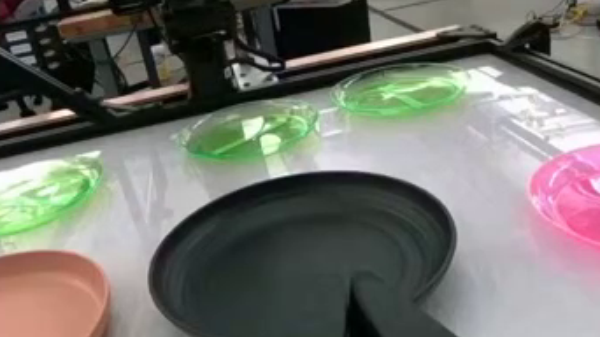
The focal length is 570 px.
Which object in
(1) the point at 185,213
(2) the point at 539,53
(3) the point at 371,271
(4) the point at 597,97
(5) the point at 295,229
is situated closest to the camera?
(3) the point at 371,271

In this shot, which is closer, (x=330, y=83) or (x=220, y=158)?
(x=220, y=158)

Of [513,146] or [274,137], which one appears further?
[274,137]

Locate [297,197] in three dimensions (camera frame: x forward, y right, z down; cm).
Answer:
(44.9, -0.2, 2.3)

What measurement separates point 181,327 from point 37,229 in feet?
0.826

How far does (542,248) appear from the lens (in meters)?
0.358

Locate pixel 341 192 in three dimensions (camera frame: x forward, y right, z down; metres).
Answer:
(0.444, 0.032, 0.019)

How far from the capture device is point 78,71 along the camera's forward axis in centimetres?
212.3

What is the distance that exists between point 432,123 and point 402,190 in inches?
6.74

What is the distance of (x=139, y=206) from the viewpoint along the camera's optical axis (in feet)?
1.663

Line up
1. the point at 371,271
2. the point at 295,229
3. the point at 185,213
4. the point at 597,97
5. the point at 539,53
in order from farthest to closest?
the point at 539,53, the point at 597,97, the point at 185,213, the point at 295,229, the point at 371,271

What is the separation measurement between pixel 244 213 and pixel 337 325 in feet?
1.184

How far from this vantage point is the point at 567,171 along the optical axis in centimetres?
43.6

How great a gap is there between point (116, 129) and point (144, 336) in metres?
0.430

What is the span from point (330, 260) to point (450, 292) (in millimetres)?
83

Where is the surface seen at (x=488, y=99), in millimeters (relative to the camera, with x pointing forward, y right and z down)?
(605, 196, -71)

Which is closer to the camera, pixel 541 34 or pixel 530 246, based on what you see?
pixel 530 246

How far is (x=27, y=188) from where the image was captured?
0.590m

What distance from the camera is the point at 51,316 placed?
37.0 centimetres

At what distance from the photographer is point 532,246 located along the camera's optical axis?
362 millimetres

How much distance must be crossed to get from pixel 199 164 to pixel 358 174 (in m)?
0.191

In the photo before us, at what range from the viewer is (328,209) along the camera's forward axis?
0.434m

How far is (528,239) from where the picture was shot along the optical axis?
0.370 metres
